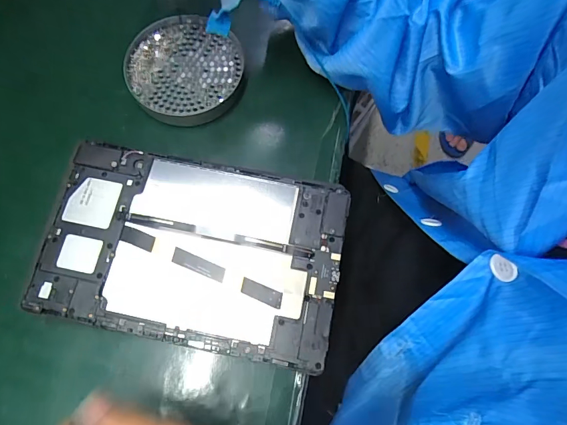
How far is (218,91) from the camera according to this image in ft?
1.245

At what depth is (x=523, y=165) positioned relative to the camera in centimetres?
26.3

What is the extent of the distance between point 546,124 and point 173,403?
0.331 meters

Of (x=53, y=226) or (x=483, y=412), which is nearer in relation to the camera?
(x=483, y=412)

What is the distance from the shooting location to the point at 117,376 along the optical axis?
0.310 m

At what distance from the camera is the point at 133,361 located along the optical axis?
0.315 metres

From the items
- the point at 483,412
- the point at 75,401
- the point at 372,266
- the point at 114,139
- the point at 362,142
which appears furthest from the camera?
the point at 362,142

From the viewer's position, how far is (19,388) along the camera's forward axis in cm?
30.5

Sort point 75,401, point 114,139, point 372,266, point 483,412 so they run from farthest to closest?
point 372,266 > point 114,139 > point 75,401 > point 483,412

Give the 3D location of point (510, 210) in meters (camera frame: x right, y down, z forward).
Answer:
(0.153, -0.001, 0.271)

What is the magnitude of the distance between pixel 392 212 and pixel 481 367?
27.3 centimetres

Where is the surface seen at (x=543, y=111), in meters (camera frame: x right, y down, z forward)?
(0.166, -0.065, 0.257)

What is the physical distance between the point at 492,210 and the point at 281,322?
174 mm

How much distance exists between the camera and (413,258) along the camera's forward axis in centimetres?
49.4

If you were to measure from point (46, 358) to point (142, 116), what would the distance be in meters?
0.228

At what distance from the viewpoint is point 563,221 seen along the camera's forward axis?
0.230 m

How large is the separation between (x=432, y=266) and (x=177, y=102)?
0.350 m

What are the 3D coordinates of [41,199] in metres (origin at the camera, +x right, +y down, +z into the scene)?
(-0.227, -0.012, 0.354)

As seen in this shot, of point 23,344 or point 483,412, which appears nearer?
point 483,412

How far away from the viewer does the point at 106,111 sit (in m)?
0.375

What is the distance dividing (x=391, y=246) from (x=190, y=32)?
347 mm

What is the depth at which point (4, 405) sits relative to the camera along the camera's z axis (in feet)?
0.985

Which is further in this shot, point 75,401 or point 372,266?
point 372,266
